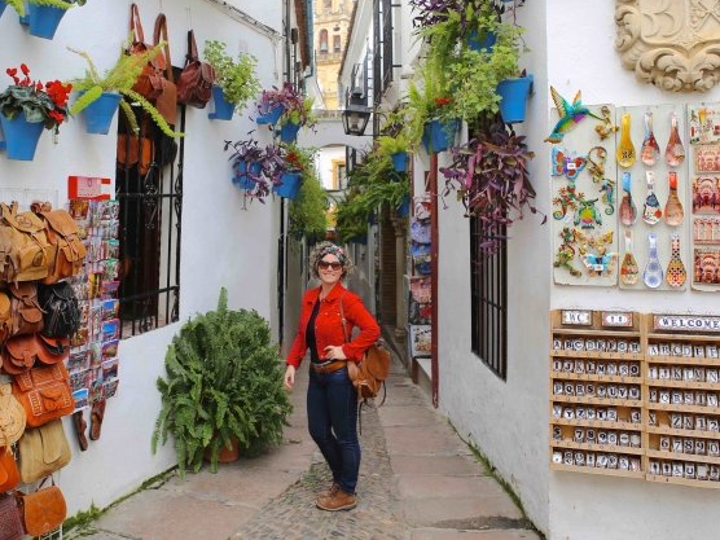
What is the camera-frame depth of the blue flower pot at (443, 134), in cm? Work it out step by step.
Edge pixels: (422, 135), (457, 135)
True size parallel to the image plane ≈ 29.6 cm
Size in the image = 457 - 422 = 35 px
Focal length ≈ 660 px
Distance = focal length · true size / size in the image = 660 · 29.6 / 35 = 558.2 cm
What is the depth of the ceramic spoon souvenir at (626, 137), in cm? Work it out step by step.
Edge pixels: (626, 112), (625, 168)
True size parallel to the image plane ≈ 34.3 cm
Size in the image = √((626 - 625)² + (168 - 112)²) = 56 px
Distance = focal length · true size / size in the image = 660 · 34.3 / 56 = 404.2 cm
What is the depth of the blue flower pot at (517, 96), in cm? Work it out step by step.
Edge pixels: (515, 77), (515, 124)
True size parallel to the image plane ≈ 30.6 cm
Size in the image = 124 - 77 = 47 px
Distance = focal length · true size / size in the image = 660 · 30.6 / 47 = 429.7 cm
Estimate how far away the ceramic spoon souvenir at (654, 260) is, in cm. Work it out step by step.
Edge pixels: (656, 234), (652, 289)
True size parallel to the image plane ≈ 33.0 cm
Size in the image = √((656 - 652)² + (289 - 234)²) = 55 px
Distance = focal length · true size / size in the image = 660 · 33.0 / 55 = 396.0 cm
